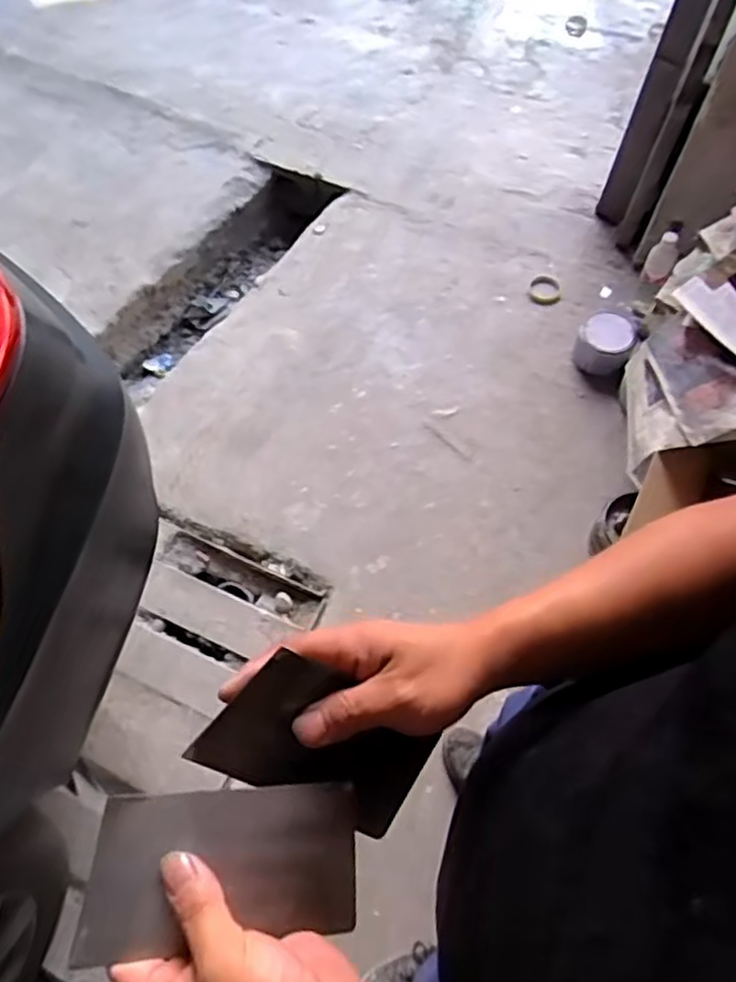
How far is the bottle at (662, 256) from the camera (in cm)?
161.7
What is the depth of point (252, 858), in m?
0.36
